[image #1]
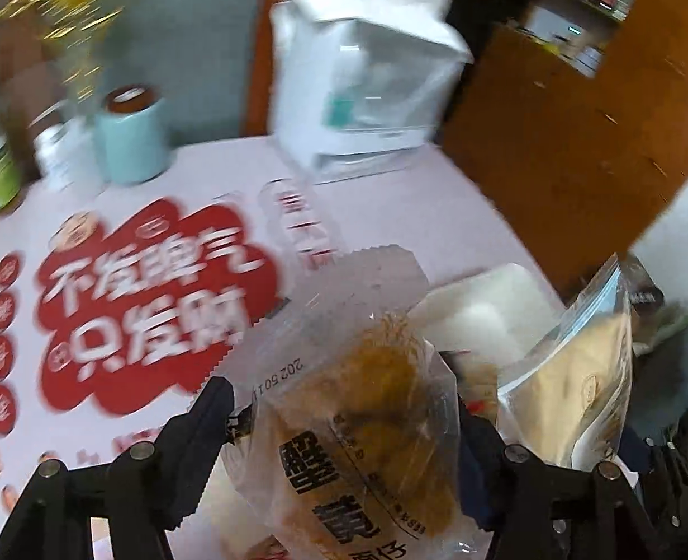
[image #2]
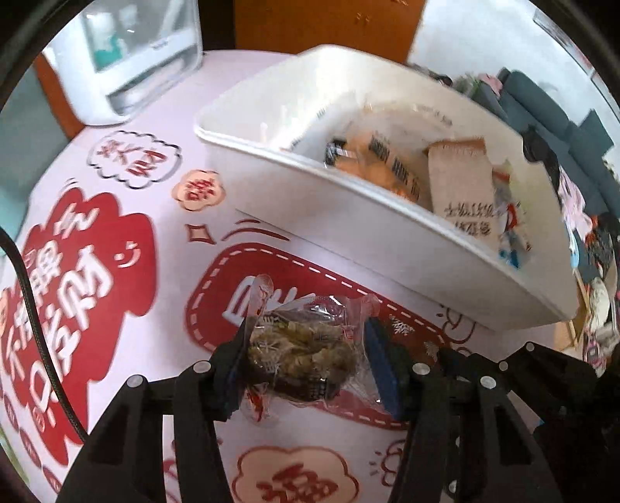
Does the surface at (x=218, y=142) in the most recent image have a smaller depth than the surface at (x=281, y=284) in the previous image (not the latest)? yes
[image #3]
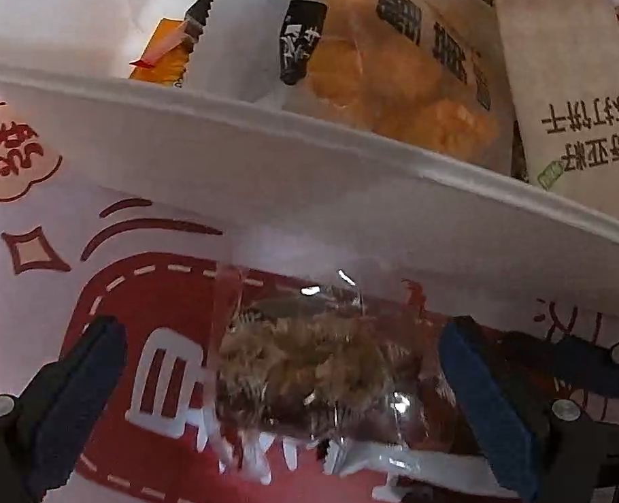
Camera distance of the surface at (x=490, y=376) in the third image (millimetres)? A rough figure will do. 86 millimetres
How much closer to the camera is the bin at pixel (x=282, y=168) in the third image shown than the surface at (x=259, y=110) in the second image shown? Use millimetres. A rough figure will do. 88 millimetres
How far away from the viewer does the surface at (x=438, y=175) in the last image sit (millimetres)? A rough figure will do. 74 millimetres
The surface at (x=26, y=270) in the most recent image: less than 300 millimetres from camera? yes
